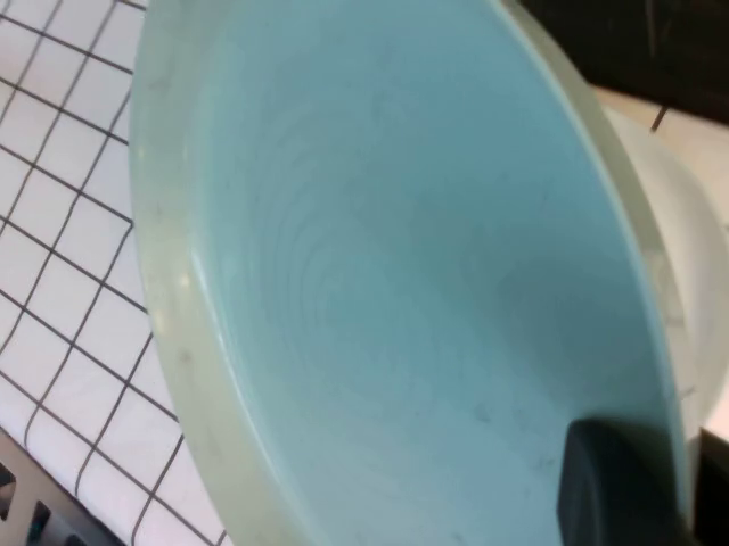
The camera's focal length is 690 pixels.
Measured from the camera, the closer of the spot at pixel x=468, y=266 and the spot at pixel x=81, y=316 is the spot at pixel x=468, y=266.
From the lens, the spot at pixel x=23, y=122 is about 51.3 cm away.
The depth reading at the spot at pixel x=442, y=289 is 17.2 cm.
